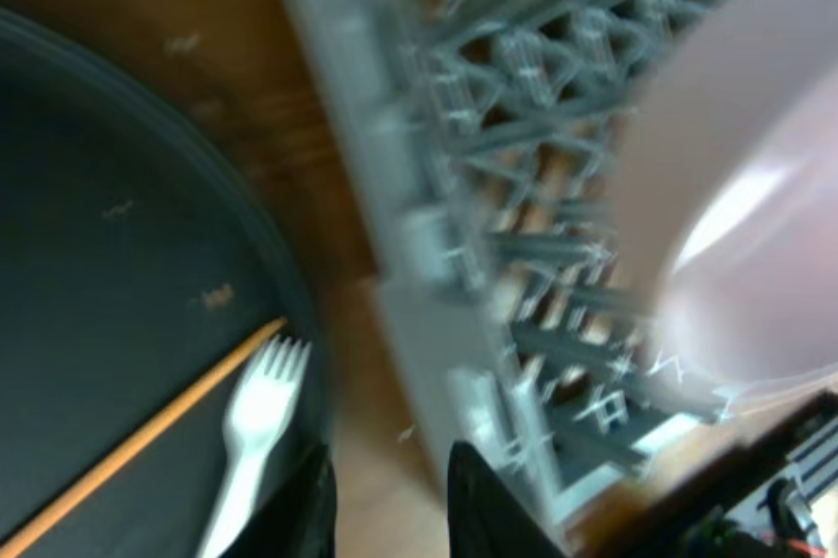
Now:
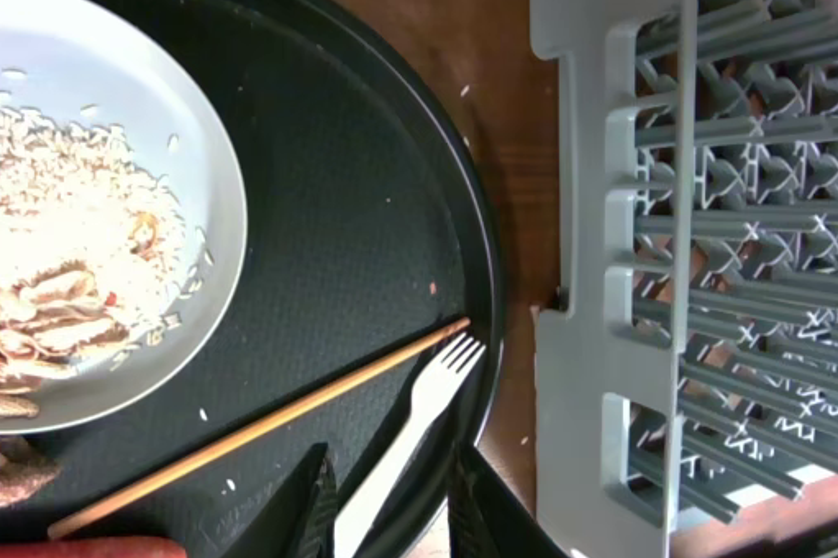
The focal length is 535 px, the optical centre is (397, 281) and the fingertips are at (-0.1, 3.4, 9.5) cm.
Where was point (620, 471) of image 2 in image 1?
[517, 440]
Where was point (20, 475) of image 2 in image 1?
out of view
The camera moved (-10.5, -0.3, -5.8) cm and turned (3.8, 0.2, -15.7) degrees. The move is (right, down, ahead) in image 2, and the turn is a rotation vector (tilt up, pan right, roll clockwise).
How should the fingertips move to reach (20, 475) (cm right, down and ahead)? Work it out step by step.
In image 1: out of view, so can't triangulate
Estimated depth ≈ 22.2 cm
Right of the camera ≈ -15.9 cm
Down from the camera ≈ 8.2 cm
From the fingertips = (right, down, depth) − fingertips = (-15.9, 8.2, 22.2) − (-0.1, 3.4, 9.5) = (-15.8, 4.8, 12.7) cm
Would the fingertips close on that exact spot? no
